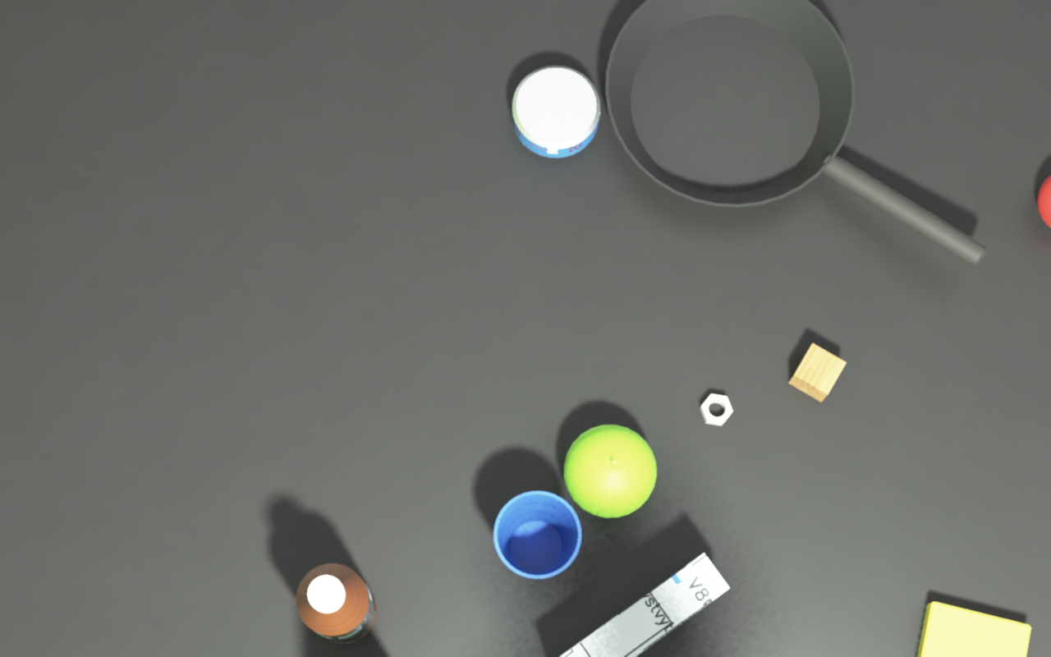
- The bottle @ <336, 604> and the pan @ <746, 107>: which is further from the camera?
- The pan
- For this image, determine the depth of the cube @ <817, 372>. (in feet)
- 5.4 feet
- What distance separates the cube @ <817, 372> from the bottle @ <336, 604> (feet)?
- 1.6 feet
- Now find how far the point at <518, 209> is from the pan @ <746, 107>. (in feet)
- 0.8 feet
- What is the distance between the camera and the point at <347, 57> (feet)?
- 5.8 feet
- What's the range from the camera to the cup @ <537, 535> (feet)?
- 5.4 feet
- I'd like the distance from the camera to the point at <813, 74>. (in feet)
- 5.8 feet
